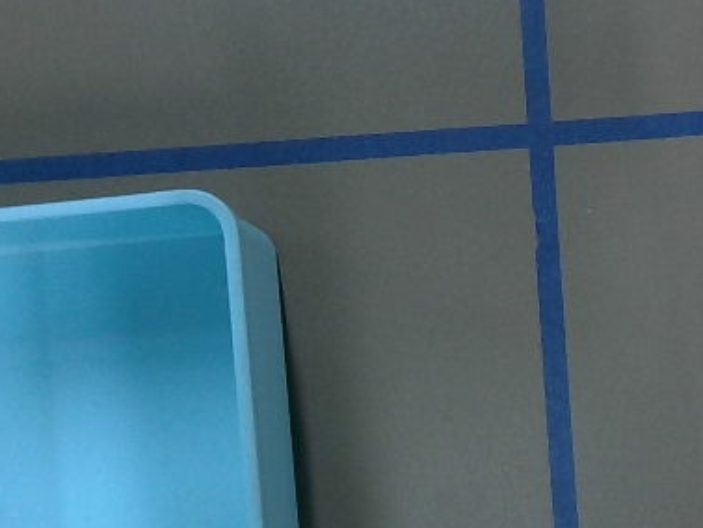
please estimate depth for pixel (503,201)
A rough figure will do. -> 35 cm
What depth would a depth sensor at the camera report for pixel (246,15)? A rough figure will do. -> 36 cm
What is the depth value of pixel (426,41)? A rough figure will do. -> 35 cm
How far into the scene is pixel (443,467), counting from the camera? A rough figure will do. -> 36 cm
